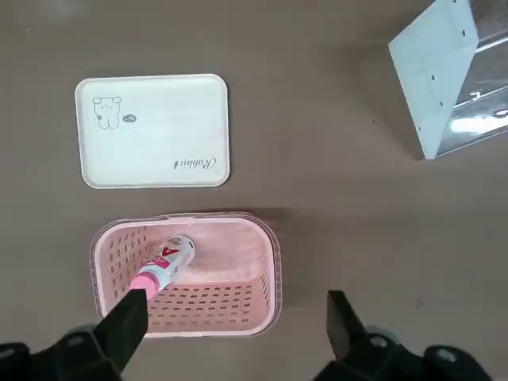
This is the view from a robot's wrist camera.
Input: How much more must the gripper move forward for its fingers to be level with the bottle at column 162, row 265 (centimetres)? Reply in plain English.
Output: About 32.6 cm along the axis.
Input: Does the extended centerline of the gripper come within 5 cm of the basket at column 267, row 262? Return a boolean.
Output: false
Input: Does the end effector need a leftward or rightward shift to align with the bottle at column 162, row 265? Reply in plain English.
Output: I'd say left.
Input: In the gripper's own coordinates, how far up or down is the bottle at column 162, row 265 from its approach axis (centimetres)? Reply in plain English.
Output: The TCP, moving up or down in the gripper's frame to center on the bottle at column 162, row 265, needs to go 10.6 cm down.
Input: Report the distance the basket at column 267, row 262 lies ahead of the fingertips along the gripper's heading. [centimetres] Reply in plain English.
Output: I'd say 34.0 cm.
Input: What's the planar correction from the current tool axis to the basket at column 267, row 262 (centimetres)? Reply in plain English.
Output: Go 2.2 cm to the right and 10.4 cm down.
